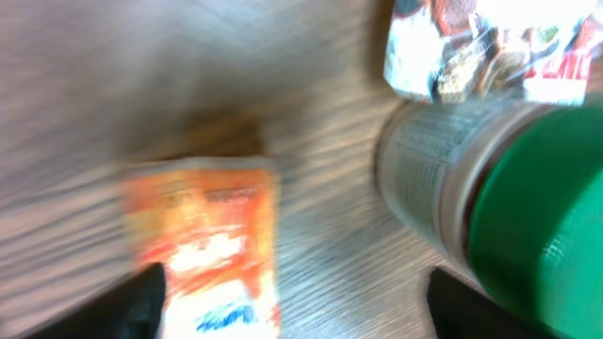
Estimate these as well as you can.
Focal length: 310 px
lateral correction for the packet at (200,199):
Left
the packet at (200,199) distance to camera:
10.7cm
